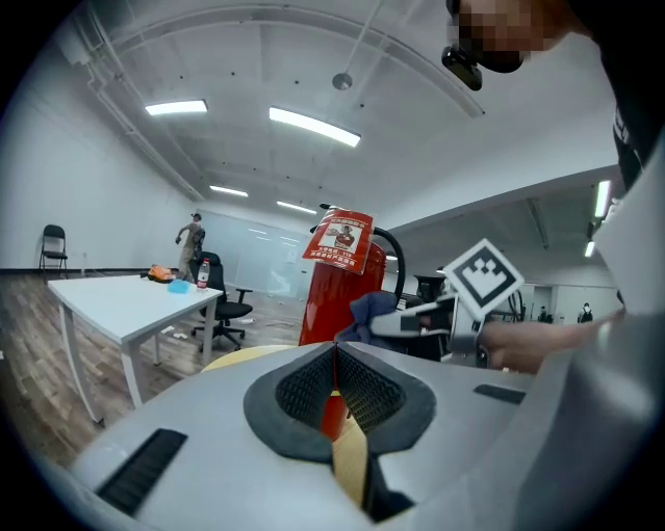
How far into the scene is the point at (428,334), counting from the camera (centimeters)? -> 15.4 centimeters
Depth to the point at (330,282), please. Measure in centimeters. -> 24.6 centimeters
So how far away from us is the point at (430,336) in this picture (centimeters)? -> 15.4 centimeters
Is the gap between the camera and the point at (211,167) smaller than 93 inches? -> nope
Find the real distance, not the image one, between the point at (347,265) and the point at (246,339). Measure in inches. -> 89.2 inches
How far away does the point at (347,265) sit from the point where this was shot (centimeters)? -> 21.3 centimeters
